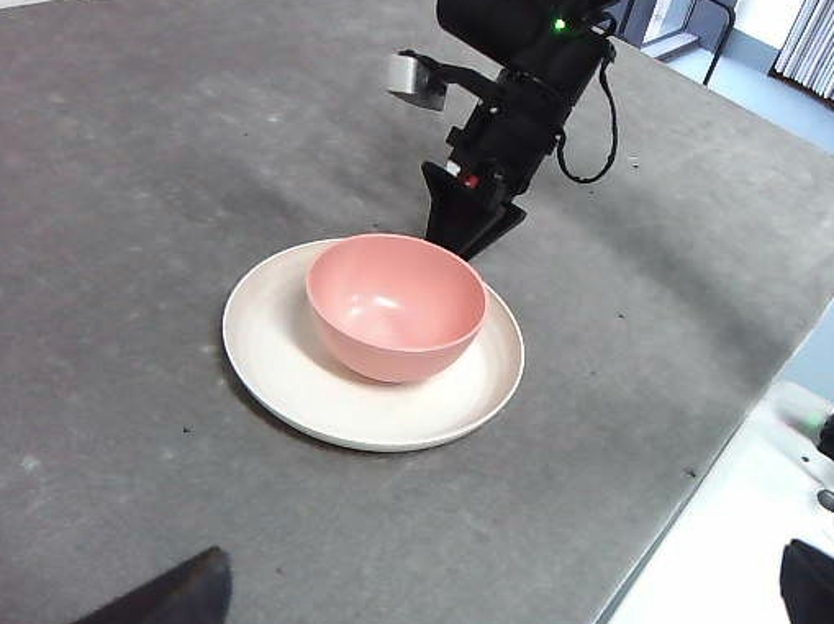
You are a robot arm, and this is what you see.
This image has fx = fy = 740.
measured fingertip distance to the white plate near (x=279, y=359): 41 centimetres
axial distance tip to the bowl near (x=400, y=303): 43 centimetres
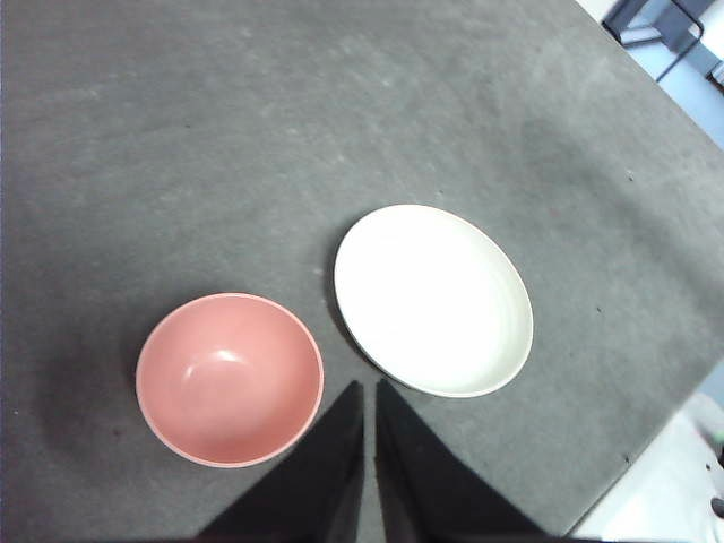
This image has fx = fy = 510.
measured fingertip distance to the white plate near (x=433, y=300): 39 centimetres
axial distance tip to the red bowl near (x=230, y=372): 24 centimetres
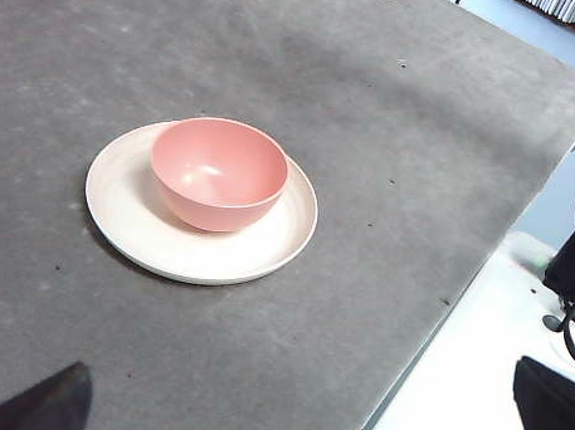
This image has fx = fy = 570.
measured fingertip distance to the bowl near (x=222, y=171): 44 centimetres
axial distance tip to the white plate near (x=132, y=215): 37 centimetres
